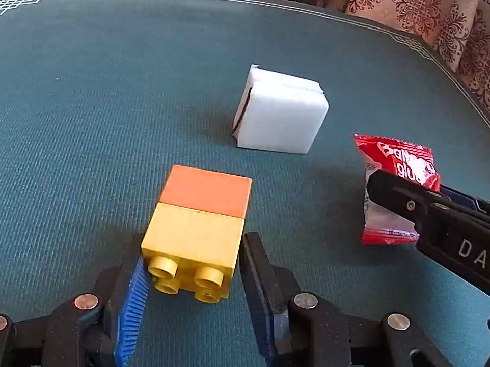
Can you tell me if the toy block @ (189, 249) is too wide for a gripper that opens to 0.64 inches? Yep.
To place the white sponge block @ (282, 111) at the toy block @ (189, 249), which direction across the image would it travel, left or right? left
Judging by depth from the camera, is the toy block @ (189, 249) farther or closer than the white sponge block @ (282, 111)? closer
